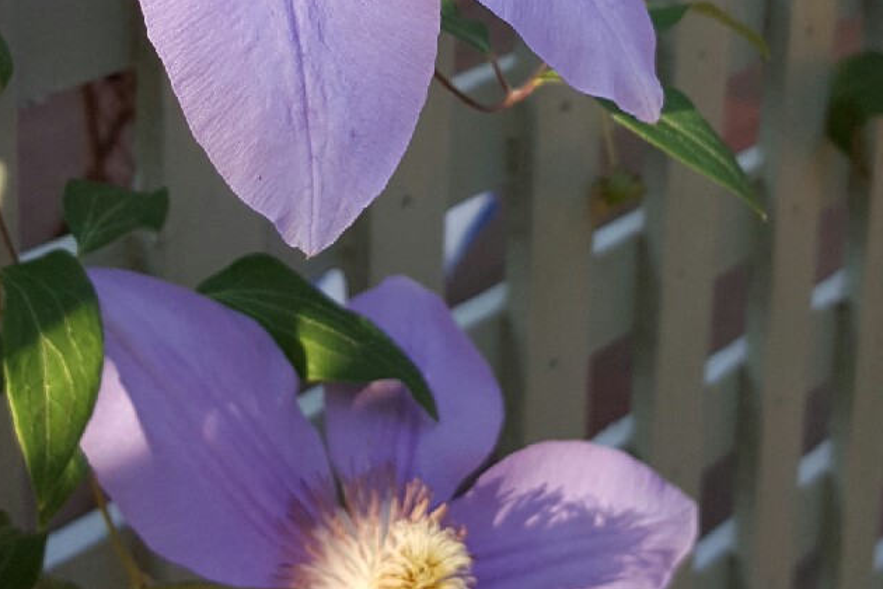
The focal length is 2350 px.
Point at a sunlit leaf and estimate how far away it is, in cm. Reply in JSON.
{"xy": [51, 368], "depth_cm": 33.2}
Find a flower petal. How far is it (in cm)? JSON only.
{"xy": [283, 7], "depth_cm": 27.7}
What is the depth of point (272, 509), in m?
0.395
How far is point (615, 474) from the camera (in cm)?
42.7
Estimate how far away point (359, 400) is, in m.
0.421
